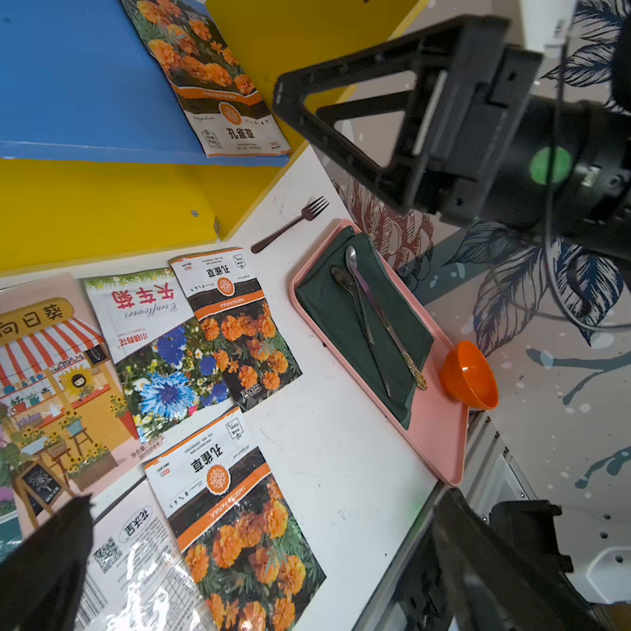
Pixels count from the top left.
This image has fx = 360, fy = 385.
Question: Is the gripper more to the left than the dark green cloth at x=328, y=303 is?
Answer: Yes

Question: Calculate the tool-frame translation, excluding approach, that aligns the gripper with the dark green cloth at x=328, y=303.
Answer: 96mm to the right and 144mm down

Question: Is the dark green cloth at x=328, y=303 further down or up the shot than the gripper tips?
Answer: Up

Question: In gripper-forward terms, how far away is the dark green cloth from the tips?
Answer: About 410mm

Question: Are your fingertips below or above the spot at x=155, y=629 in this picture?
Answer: Above

